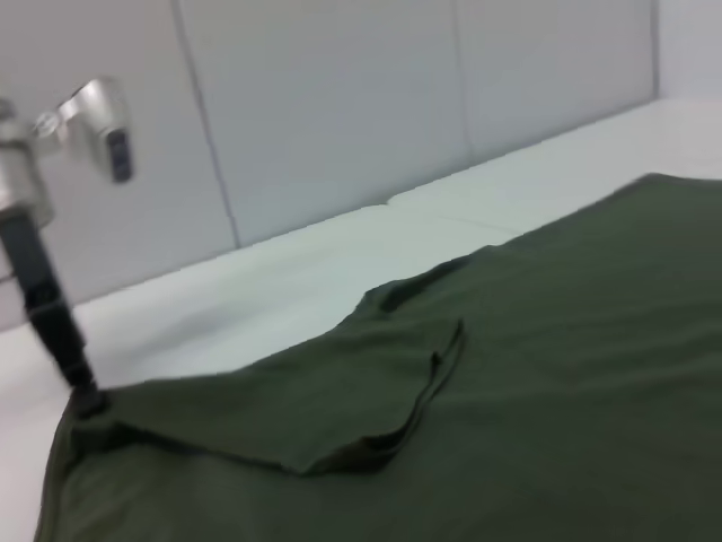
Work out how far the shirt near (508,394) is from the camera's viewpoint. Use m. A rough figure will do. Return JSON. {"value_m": 0.42}
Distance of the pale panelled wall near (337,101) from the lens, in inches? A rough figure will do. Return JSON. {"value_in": 36}
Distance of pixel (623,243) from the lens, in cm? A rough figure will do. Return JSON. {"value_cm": 61}
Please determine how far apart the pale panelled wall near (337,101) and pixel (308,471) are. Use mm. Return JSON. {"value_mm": 619}
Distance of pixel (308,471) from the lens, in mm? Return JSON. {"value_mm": 392}
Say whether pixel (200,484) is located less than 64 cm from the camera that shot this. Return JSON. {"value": true}
